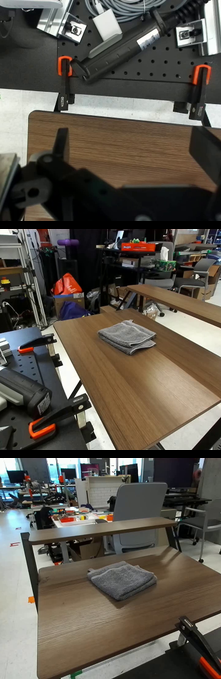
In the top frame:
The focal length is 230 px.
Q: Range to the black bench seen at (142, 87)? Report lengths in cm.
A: around 52.8cm
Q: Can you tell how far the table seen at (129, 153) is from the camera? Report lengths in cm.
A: around 55.9cm
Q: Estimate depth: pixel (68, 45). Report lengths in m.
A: around 0.506m
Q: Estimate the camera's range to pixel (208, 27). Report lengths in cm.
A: around 47.5cm
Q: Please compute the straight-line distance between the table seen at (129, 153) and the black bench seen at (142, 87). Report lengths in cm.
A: around 16.4cm
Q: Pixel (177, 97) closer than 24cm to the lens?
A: no
